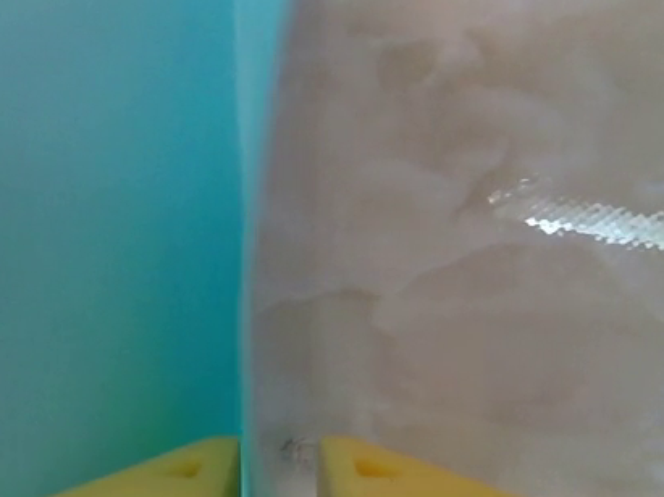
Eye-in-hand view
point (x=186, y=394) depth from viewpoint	0.108 metres
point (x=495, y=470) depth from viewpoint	0.107 metres
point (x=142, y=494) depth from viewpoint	0.072 metres
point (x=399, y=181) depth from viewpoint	0.102 metres
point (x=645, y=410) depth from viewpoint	0.104 metres
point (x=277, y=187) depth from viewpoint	0.103 metres
